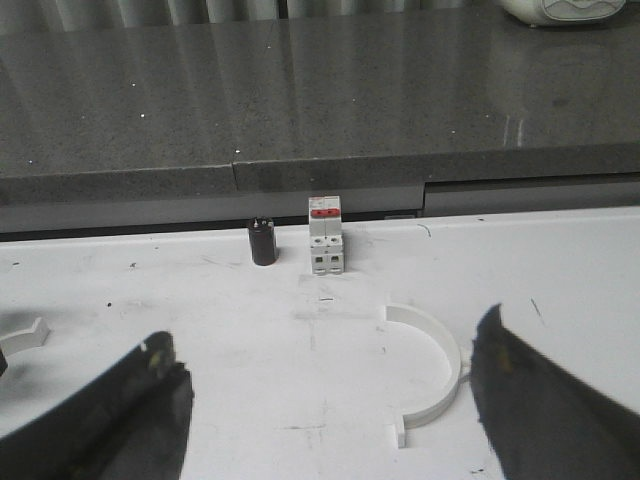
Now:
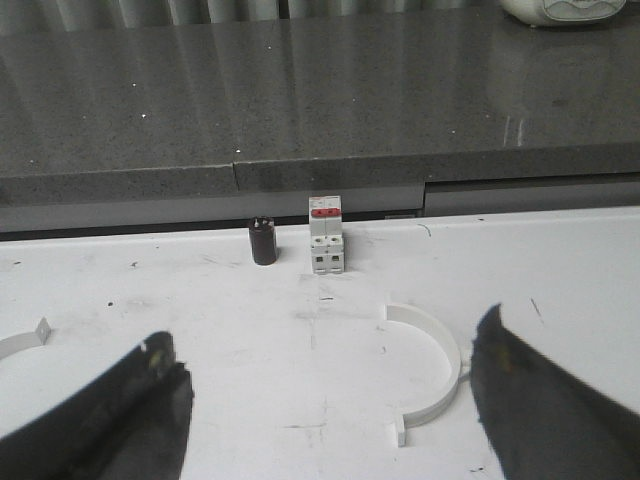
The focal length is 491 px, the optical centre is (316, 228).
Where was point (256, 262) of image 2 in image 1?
[255, 262]
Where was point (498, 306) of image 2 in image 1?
[498, 306]
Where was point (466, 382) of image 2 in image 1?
[466, 383]
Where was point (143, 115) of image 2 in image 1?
[142, 115]
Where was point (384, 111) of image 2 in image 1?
[384, 111]
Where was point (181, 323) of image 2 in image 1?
[180, 323]
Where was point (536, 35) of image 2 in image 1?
[536, 35]
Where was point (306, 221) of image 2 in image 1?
[306, 221]
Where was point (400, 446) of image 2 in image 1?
[400, 447]
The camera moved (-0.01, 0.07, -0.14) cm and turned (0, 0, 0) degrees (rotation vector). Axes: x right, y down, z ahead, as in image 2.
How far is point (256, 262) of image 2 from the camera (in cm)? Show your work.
Match in image 1: (255, 262)
Lens distortion: small
With the camera's turn undone = (255, 262) rotated by (0, 0, 0) degrees = (255, 262)
Disparity in x = 255 − 256 = -1 px, too small to triangulate
Depth ≈ 57.2 cm
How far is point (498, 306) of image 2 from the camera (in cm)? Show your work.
Match in image 1: (498, 306)
Lens distortion: small
With the camera's turn undone = (498, 306) rotated by (0, 0, 0) degrees = (498, 306)
Disparity in x = 498 − 498 = 0 px, too small to triangulate
Depth ≈ 50.0 cm
